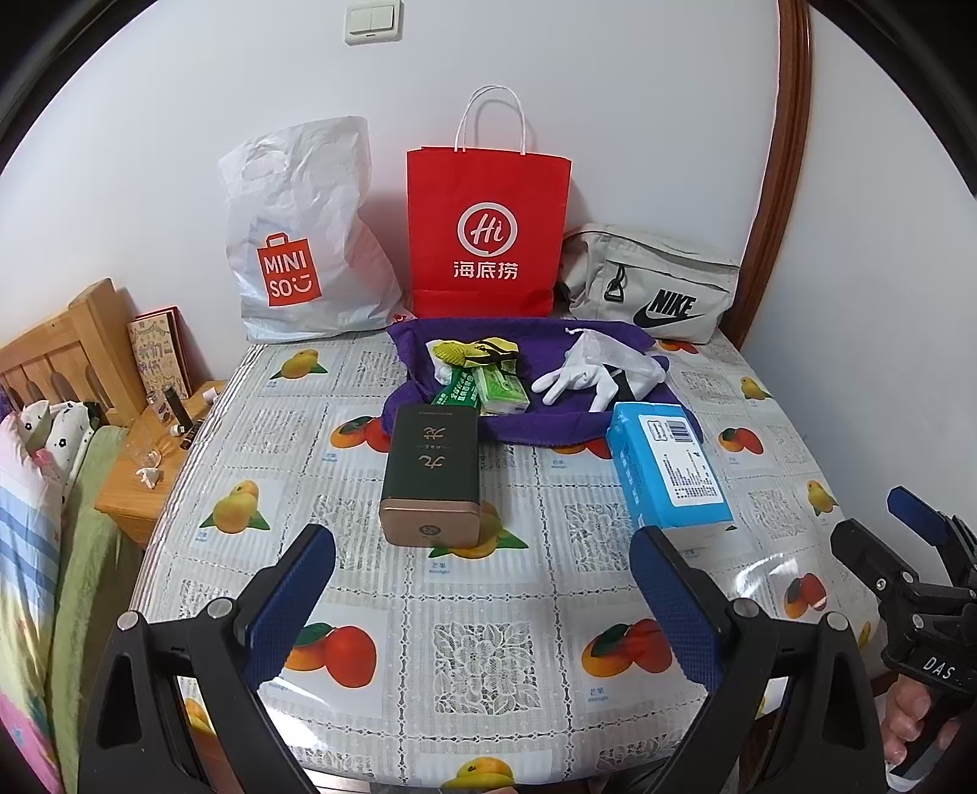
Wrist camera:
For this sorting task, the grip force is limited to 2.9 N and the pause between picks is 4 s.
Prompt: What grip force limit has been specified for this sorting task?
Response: 2.9 N

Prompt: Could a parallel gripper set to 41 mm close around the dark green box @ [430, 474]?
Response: nope

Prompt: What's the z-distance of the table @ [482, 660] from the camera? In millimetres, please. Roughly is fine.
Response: Roughly 250 mm from the viewpoint.

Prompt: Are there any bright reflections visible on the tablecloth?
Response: Yes, there are glossy highlights.

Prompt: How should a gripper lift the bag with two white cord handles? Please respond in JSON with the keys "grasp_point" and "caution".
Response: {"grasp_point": "both cord handles together", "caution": "lift slowly and vertically to avoid tearing the bag"}

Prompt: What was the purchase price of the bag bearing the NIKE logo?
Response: The photo cannot show this.

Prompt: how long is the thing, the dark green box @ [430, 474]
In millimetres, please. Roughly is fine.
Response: Around 130 mm long.

